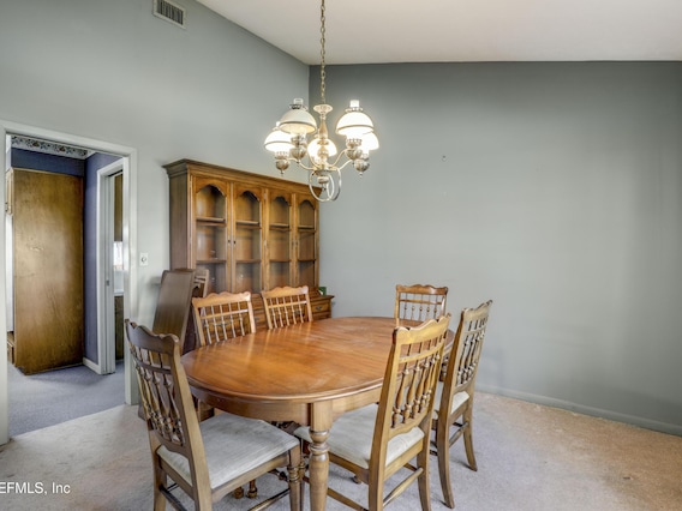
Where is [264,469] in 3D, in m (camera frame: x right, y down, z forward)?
(-0.31, 0.87, 1.60)

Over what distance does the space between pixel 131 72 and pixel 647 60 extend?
3.95m

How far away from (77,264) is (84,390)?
146 centimetres

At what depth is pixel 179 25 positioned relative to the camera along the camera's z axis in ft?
11.0

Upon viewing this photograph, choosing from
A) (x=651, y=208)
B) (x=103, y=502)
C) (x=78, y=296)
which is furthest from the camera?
(x=78, y=296)

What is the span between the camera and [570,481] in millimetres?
2278

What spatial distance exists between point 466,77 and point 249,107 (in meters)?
2.13

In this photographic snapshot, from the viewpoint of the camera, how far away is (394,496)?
5.42ft

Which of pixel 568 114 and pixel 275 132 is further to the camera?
pixel 568 114

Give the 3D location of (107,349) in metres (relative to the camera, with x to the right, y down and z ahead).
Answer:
(-2.41, 0.97, 3.97)

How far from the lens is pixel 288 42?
4054 mm

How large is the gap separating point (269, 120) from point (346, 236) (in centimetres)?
151

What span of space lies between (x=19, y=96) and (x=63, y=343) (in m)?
2.72

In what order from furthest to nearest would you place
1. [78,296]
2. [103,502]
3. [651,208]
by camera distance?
[78,296] → [651,208] → [103,502]

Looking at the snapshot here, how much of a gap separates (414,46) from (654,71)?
183 centimetres

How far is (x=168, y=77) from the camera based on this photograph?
331 cm

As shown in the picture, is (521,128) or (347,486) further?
(521,128)

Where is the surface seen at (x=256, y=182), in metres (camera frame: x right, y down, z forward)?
(-0.79, -0.67, 3.62)

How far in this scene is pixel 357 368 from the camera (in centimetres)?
180

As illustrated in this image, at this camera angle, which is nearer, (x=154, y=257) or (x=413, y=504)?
(x=413, y=504)

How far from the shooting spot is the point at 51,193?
4.08m

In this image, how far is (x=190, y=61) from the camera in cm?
346

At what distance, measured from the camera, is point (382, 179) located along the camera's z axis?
13.6ft
